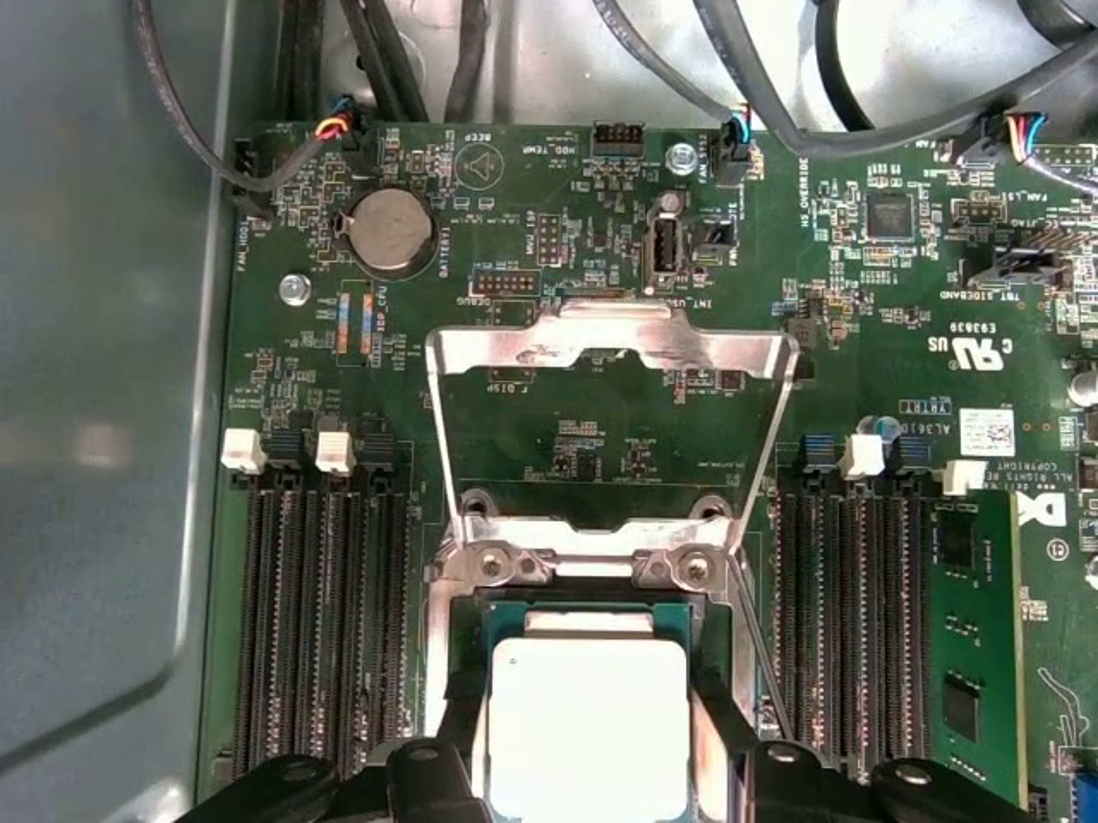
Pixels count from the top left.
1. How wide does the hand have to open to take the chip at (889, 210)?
1.1 cm
